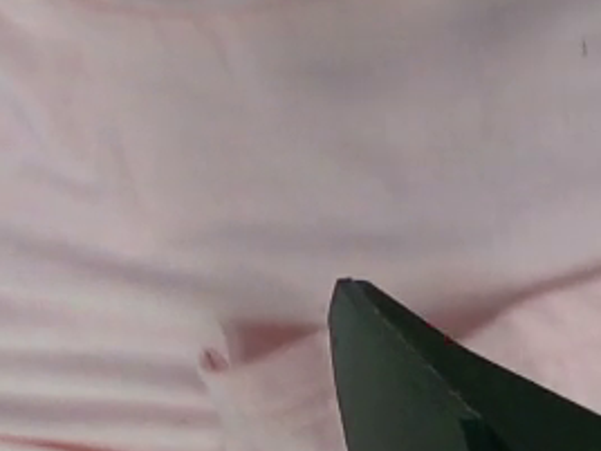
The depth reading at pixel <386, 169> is 24 centimetres.
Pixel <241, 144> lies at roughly 25 centimetres from the camera.
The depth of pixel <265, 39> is 23 centimetres.
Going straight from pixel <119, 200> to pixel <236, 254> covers 4 centimetres.
